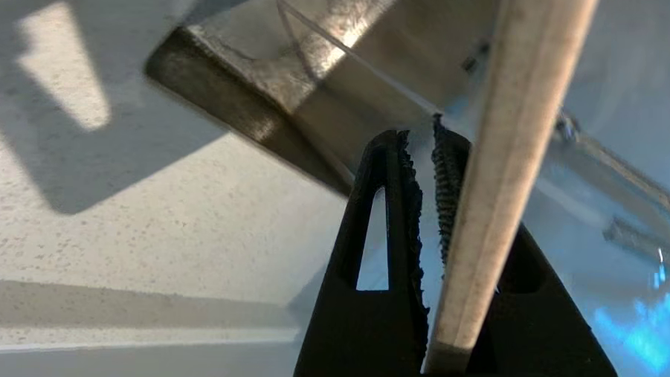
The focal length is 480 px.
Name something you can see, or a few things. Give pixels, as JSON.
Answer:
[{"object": "board", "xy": [514, 137]}]

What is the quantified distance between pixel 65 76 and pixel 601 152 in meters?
0.56

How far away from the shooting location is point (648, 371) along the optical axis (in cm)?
54.1

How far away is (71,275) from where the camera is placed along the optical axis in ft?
1.17

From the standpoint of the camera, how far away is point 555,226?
24.04 inches

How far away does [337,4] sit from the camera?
0.64 metres

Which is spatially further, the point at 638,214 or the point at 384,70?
the point at 384,70

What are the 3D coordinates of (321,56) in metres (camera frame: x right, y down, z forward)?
(-0.018, -0.189, 0.682)

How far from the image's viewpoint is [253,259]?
1.655 feet

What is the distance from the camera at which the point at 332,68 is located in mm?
707

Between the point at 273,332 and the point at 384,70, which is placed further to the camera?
the point at 384,70

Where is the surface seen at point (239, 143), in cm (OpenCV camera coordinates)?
(-7.3, -3.5, 38.1)

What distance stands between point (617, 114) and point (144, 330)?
24.41 inches

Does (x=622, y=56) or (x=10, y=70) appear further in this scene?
(x=622, y=56)

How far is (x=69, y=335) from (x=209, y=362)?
134 mm

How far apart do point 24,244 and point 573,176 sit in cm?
59.4

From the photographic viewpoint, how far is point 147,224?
0.37 metres

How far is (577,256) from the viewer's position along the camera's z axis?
1.972 feet
